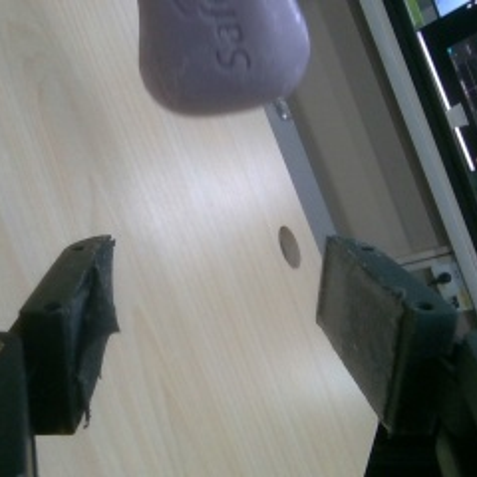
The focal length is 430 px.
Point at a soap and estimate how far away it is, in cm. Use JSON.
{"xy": [221, 52], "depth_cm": 11.7}
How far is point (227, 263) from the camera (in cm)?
37.6
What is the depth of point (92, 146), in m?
0.285
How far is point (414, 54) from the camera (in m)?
1.247
